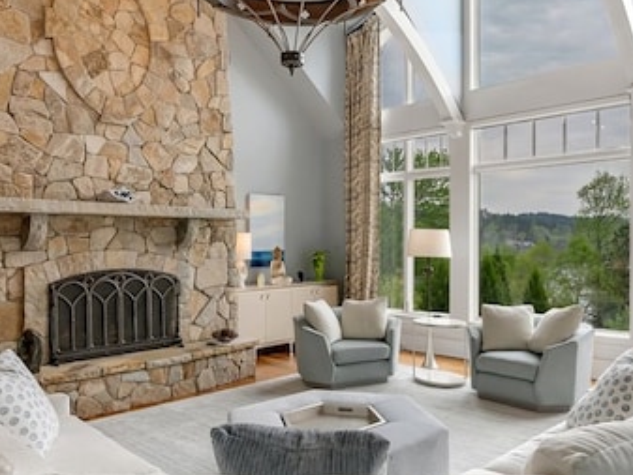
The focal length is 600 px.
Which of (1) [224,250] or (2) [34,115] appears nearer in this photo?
(2) [34,115]

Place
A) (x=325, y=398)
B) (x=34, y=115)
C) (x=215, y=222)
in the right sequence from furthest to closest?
(x=215, y=222) > (x=34, y=115) > (x=325, y=398)

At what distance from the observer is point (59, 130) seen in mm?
5131

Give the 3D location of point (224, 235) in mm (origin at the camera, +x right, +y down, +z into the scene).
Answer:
(-893, -19, 6138)

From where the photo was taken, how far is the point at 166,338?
18.5ft

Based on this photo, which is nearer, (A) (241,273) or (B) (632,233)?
(B) (632,233)

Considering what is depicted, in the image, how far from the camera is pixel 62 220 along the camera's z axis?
5140mm

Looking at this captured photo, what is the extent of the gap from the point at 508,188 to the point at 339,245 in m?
2.44

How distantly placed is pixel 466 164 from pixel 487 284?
135 centimetres

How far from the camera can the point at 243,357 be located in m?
5.82

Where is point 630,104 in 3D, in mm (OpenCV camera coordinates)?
(2901, -1232, 5304)

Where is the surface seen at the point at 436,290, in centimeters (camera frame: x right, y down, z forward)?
(145, 63, 708)

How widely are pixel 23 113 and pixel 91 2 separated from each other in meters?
1.12

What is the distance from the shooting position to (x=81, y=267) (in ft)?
17.1

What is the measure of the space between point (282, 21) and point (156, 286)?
3.11 metres

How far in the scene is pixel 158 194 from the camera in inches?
222

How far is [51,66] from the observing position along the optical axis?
5.11 metres

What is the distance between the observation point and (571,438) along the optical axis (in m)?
1.32

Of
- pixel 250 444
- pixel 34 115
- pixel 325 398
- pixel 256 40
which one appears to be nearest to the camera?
pixel 250 444

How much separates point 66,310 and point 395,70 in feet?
15.5

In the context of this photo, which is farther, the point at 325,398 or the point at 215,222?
the point at 215,222

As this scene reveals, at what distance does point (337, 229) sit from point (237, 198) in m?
1.43

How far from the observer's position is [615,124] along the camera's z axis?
5470 millimetres
